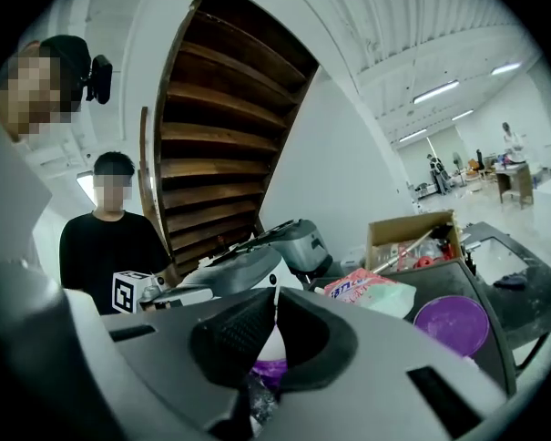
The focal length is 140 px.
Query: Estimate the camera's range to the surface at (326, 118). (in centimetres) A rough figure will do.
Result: 114
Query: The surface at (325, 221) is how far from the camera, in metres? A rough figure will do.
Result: 1.43
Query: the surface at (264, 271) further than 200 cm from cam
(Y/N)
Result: N
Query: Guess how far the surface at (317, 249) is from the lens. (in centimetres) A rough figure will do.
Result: 120
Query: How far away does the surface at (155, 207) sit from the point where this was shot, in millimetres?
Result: 1213
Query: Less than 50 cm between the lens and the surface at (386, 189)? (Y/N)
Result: N
